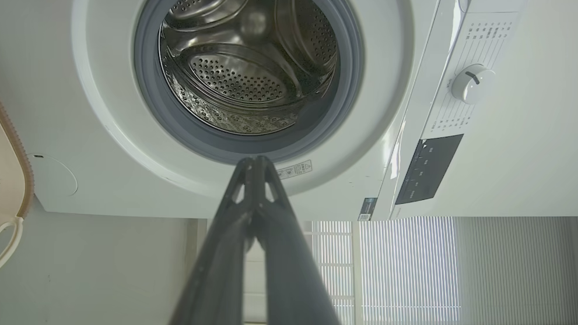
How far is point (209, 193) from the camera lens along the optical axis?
1.822ft

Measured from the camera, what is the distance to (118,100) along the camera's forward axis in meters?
0.437

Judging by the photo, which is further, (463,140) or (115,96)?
(463,140)

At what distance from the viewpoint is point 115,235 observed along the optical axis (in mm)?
916

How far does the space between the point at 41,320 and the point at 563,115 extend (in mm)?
1140

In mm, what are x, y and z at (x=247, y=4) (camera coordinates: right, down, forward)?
(-105, -399, 696)

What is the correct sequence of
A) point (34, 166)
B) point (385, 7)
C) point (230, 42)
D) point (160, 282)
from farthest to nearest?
1. point (160, 282)
2. point (230, 42)
3. point (34, 166)
4. point (385, 7)

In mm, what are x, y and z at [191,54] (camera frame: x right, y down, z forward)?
(-279, -311, 783)

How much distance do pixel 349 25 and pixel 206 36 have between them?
49.8cm

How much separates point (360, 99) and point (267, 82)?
442 mm

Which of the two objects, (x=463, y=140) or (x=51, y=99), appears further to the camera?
(x=463, y=140)

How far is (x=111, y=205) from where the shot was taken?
0.564 meters

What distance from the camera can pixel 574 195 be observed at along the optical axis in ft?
2.165

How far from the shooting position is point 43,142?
46.6 cm

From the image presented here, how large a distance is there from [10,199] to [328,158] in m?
0.514

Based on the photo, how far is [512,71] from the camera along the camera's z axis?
458mm

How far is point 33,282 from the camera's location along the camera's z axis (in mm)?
585
